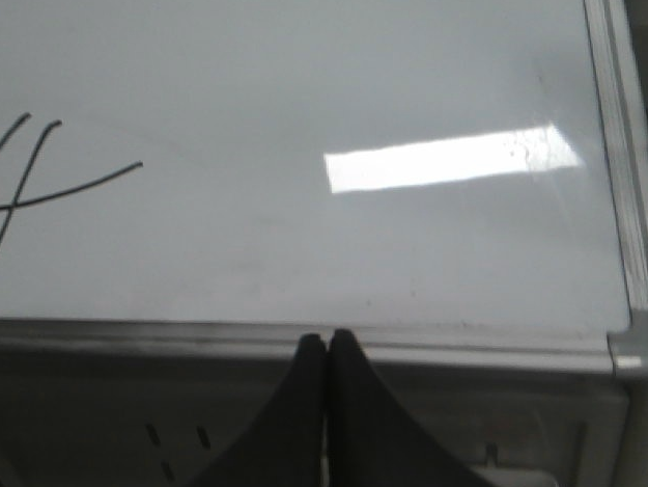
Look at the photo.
- pixel (586, 260) observed depth: 244 mm
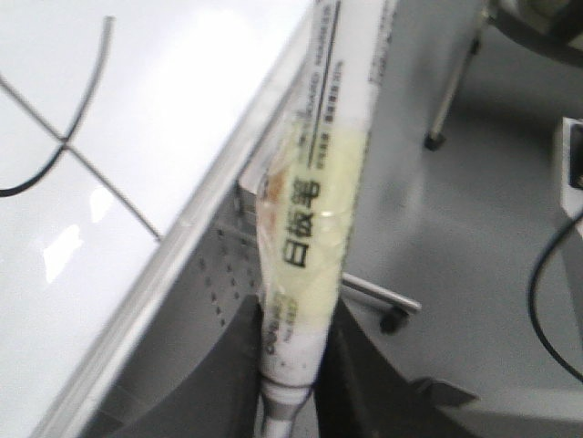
- pixel (383, 314) observed depth: 1159 mm
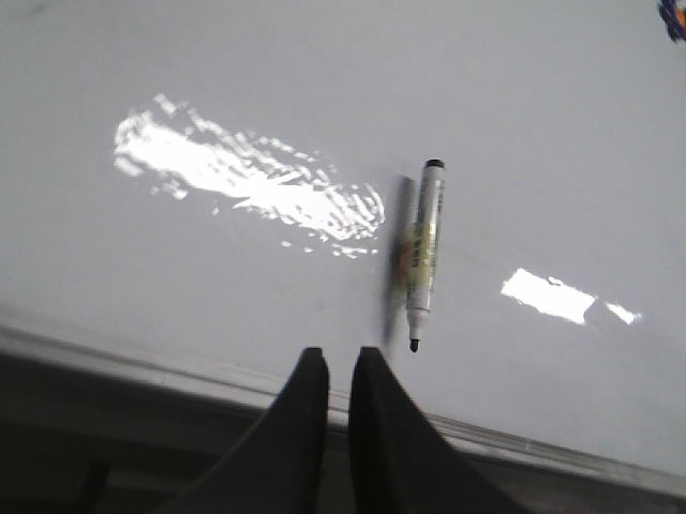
- pixel (297, 129) observed depth: 340 mm
